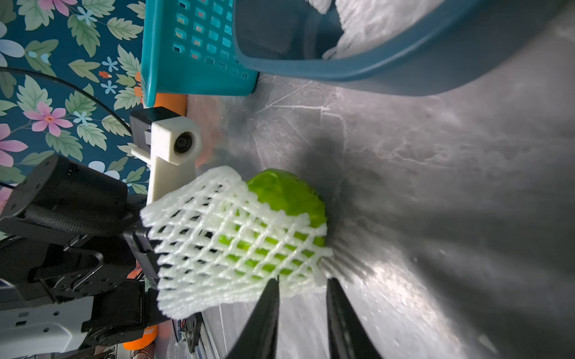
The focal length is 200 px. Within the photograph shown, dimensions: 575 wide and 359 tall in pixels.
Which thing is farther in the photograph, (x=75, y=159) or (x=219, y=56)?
(x=75, y=159)

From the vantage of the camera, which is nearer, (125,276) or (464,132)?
(464,132)

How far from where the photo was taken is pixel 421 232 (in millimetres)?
105

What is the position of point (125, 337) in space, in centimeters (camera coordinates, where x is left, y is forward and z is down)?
(29.0, 34.0, 25.6)

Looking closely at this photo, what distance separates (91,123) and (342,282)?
0.702m

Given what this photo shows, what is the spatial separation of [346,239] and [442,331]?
0.062m

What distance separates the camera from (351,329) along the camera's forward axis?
65 millimetres

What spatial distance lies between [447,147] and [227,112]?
30.4 centimetres

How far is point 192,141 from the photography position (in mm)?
177

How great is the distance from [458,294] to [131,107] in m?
0.743

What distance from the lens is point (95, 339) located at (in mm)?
307

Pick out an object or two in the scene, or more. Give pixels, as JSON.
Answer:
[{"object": "foam net", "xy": [217, 243]}]

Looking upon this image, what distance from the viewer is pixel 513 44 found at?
0.240 feet

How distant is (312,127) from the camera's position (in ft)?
0.557

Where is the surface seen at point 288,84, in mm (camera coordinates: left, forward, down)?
(8, 199, -84)

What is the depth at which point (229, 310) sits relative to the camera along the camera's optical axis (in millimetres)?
279

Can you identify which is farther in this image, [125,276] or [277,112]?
[125,276]

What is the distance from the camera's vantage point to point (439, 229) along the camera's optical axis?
3.88 inches
